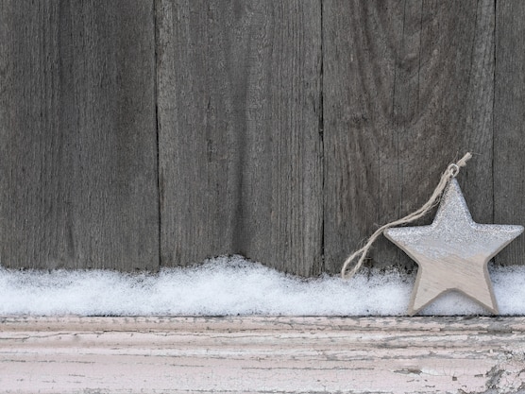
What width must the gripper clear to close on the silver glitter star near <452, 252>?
Just about 7.6cm.

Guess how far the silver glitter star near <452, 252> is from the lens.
It's roughly 52.8cm from the lens.

